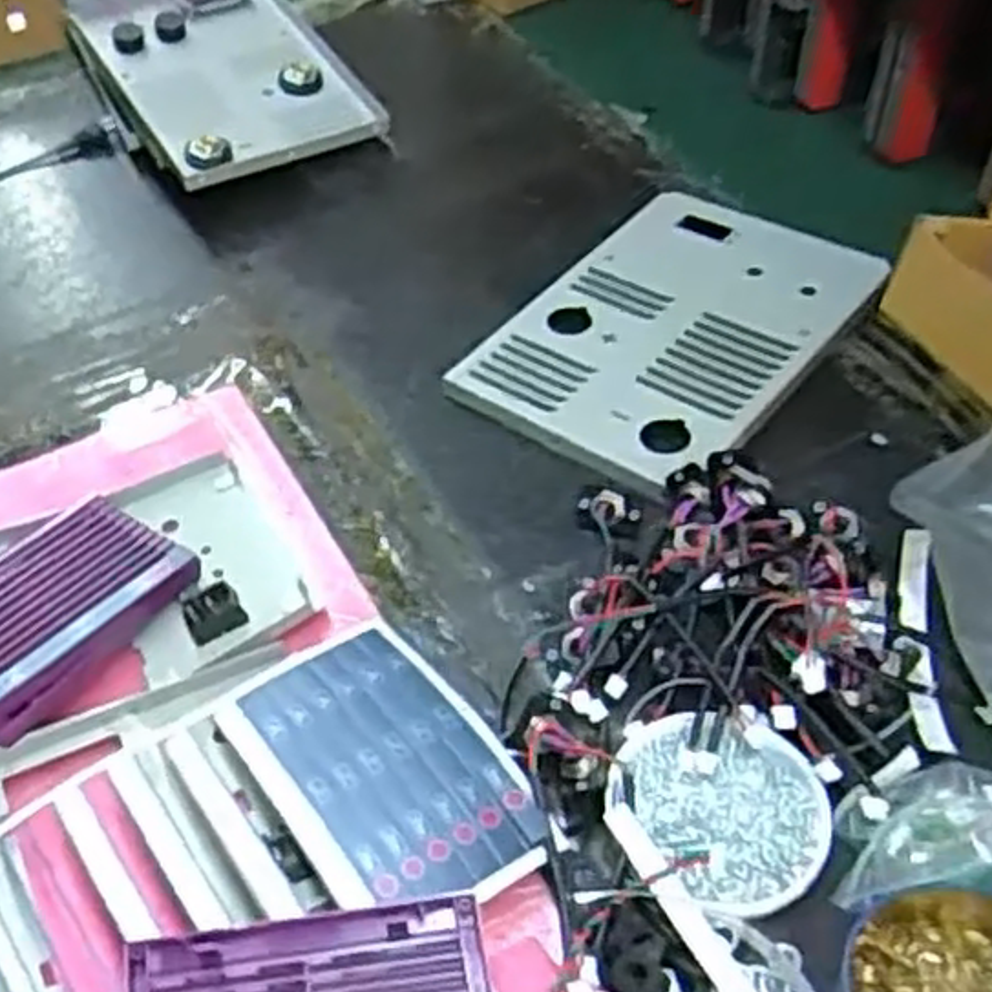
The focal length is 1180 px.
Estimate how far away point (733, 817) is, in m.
0.534
